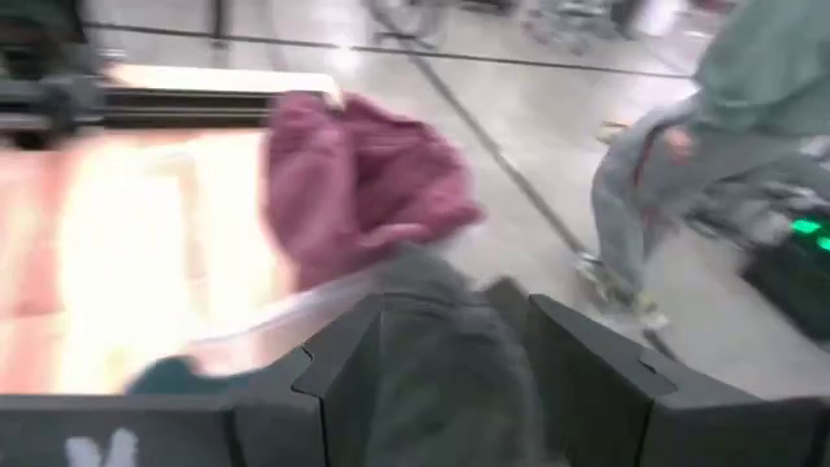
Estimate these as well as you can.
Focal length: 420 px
Operator: distance left right from fingers to the cloth located at (367,174), in cm? Digits only. Positive means right.
Robot: -5.4
Operator: In gripper-forward terms, how far away is the cloth located at (367,174) from the tips, in cm? Digits only.
Robot: 26.5
